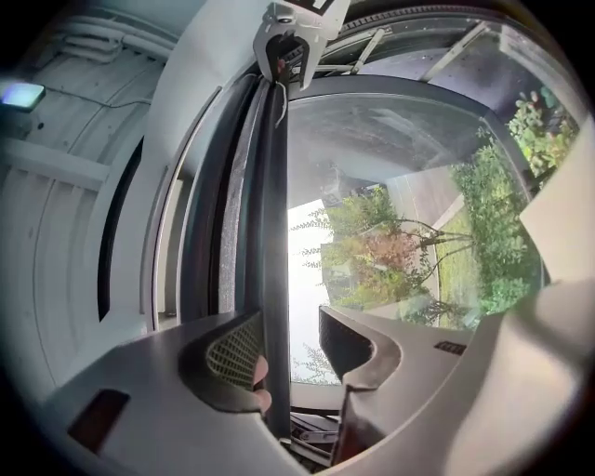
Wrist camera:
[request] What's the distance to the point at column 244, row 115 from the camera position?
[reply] Roughly 19.7 centimetres.
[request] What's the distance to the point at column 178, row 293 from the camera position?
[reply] Roughly 12.1 centimetres.
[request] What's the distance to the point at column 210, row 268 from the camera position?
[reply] Roughly 13.9 centimetres.
